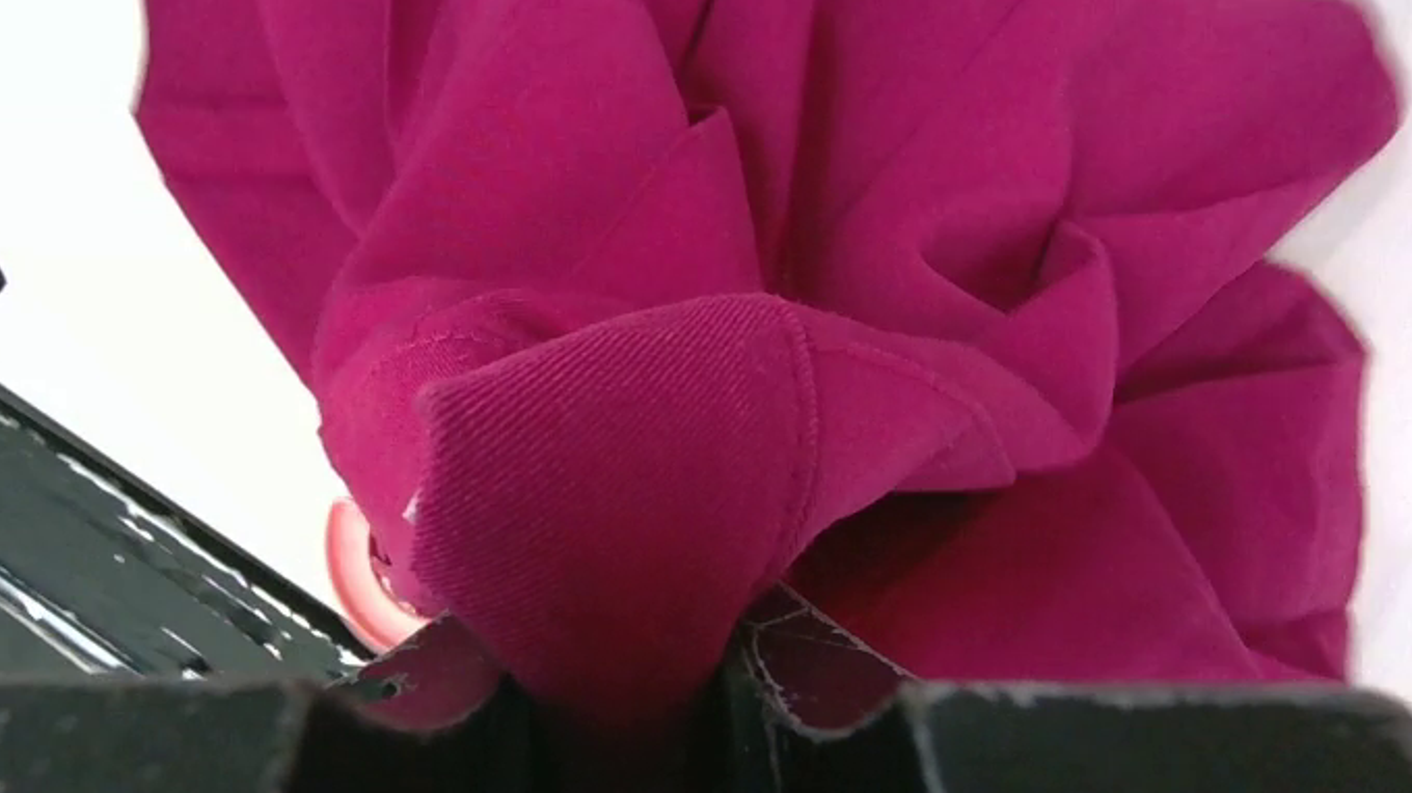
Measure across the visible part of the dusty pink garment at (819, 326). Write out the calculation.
True span ≈ 36.8 cm
Edge pixels: (266, 326), (1344, 326)
Apparent span = 1344 - 266 = 1078 px
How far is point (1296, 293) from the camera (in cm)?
28.4
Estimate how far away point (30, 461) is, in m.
0.372
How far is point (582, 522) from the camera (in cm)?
8.2
